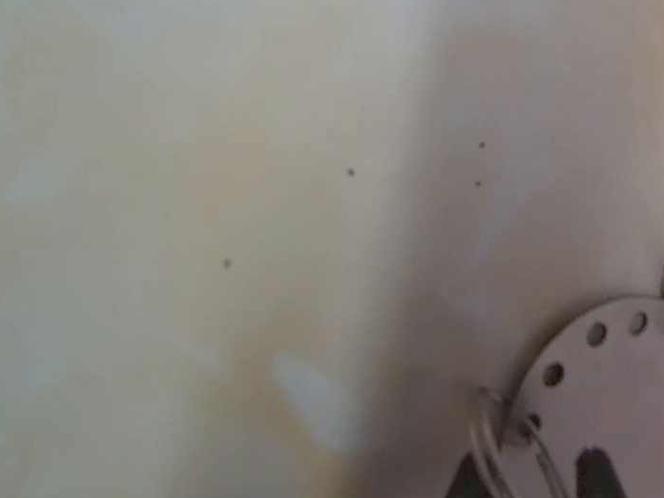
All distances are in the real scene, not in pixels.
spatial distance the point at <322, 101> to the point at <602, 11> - 0.045 metres
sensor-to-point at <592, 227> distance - 0.100 metres
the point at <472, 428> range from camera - 0.103 metres
